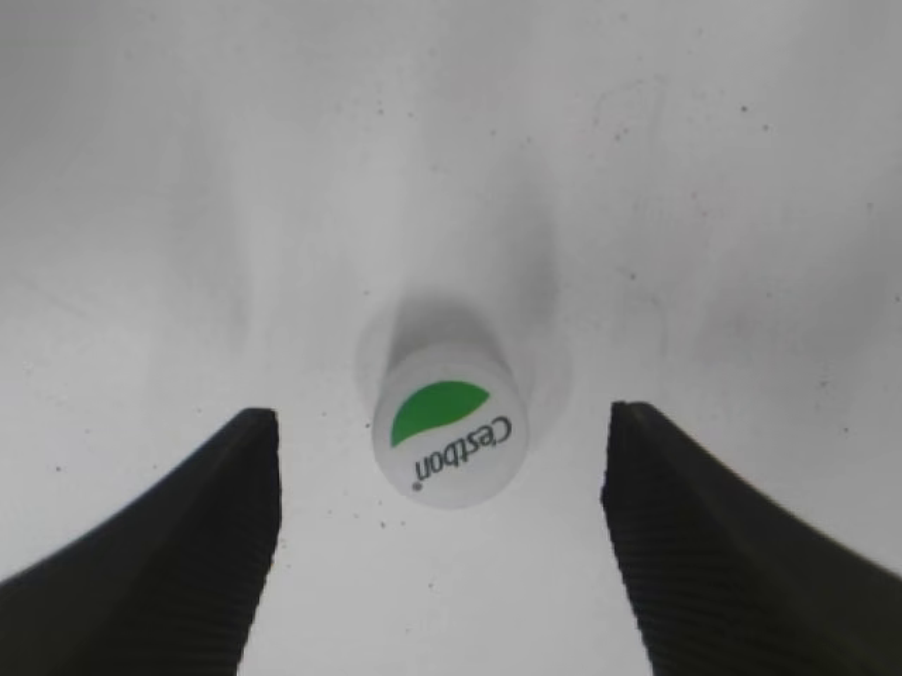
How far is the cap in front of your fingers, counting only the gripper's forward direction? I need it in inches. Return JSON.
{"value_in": 0.4}

